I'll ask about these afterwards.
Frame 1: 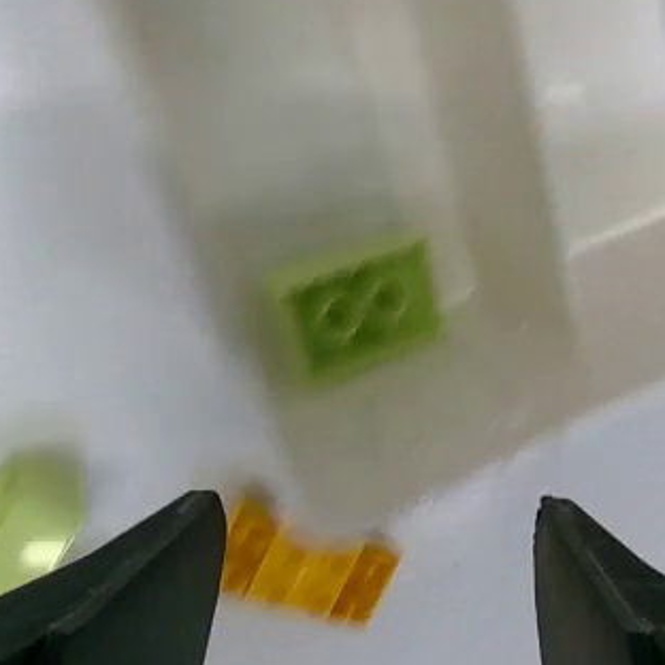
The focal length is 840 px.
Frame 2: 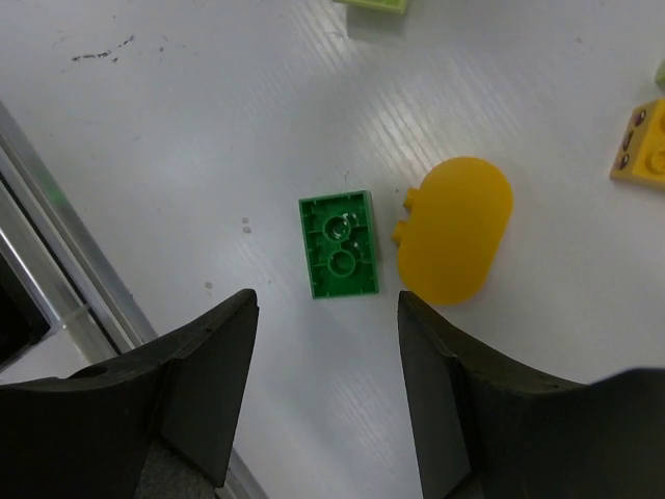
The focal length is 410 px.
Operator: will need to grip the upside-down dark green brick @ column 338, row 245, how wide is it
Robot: 1.3 in
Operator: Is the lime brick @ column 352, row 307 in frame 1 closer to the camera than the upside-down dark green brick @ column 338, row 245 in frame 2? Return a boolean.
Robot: false
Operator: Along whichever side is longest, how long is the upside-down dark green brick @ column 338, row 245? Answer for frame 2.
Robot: 1.9 in
